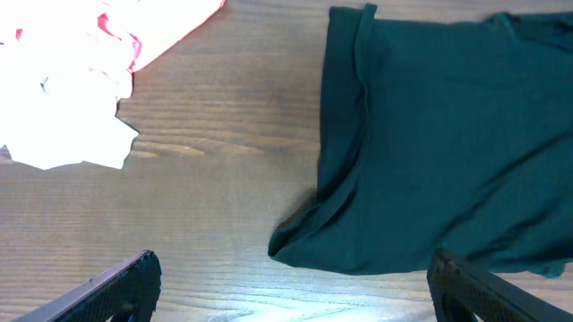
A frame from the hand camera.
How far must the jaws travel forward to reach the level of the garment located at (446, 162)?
0.240 m
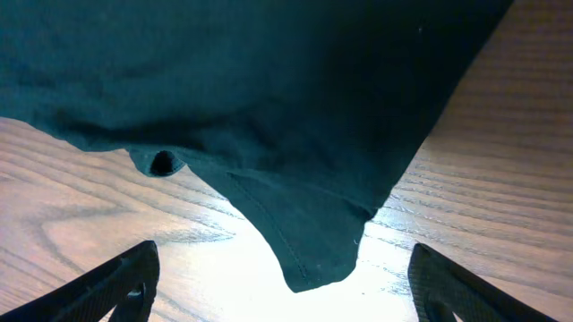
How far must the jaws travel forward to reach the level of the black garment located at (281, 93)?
0.074 m
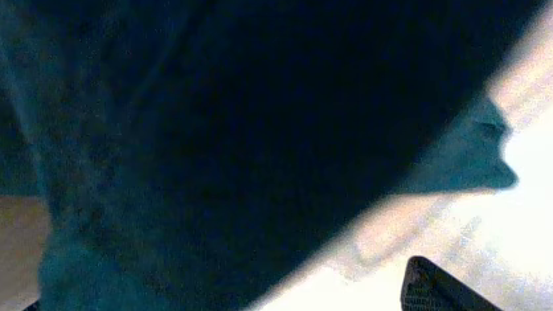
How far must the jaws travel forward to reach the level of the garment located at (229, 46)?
0.119 m
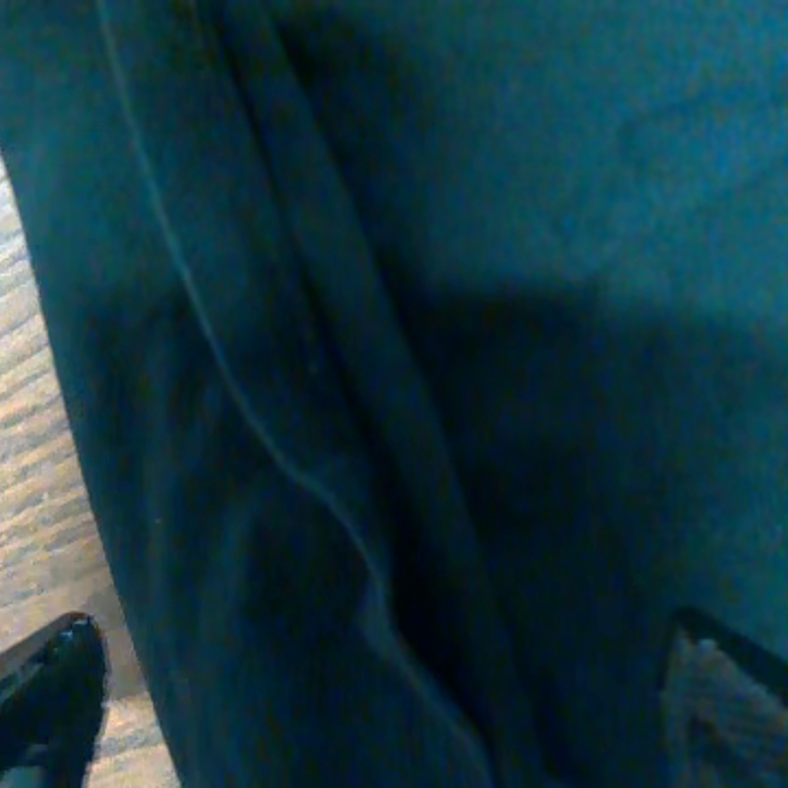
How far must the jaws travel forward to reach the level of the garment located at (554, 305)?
0.041 m
